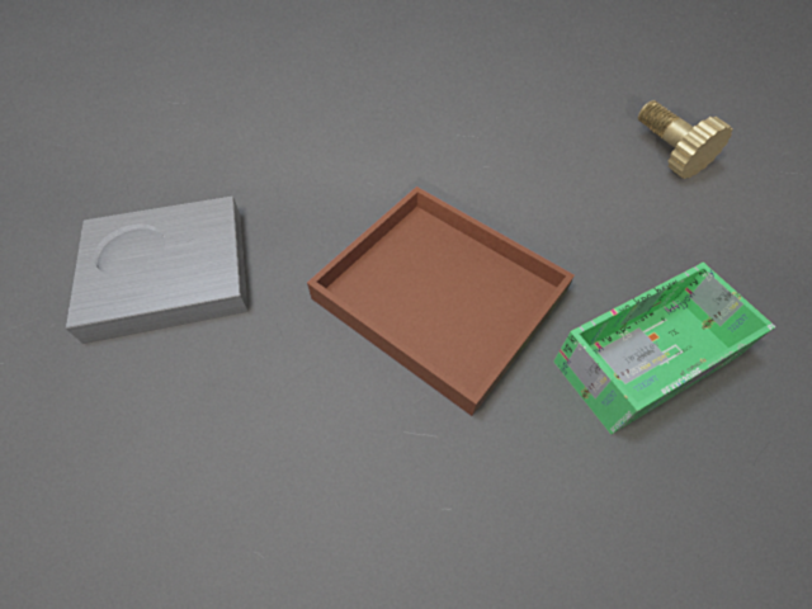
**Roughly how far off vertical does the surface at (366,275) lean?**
90°.

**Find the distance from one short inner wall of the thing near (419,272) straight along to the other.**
4.0 in.

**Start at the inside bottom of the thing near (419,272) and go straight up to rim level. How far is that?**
0.5 in.

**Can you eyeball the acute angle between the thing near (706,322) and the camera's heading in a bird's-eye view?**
61°.

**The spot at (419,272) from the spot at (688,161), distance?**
7.3 in.

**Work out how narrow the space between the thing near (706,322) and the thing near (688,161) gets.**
3.6 in.

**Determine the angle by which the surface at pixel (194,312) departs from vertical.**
0°.

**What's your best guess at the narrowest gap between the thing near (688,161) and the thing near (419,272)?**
4.8 in.

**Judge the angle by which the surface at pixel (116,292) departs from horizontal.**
0°.

